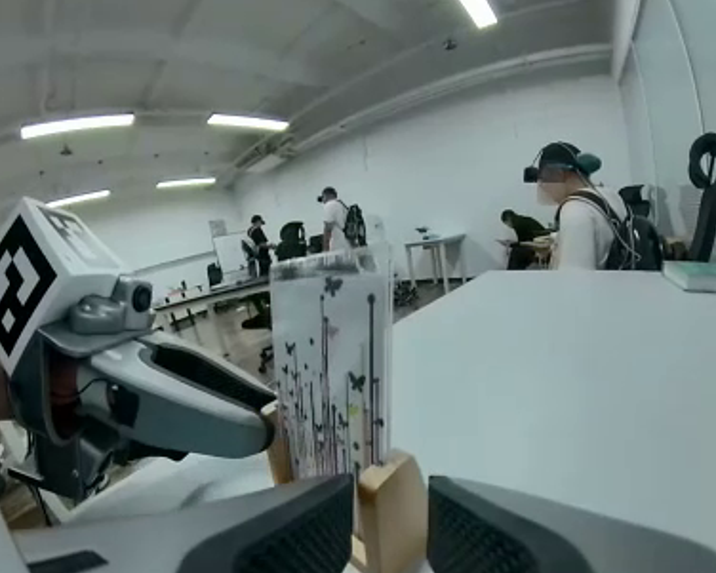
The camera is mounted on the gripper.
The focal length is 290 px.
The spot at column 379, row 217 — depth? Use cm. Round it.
517 cm
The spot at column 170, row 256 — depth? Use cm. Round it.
604 cm
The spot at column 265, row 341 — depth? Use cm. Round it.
347 cm
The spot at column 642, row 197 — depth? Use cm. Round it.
209 cm
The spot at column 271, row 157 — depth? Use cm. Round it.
585 cm
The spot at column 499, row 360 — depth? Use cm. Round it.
31 cm
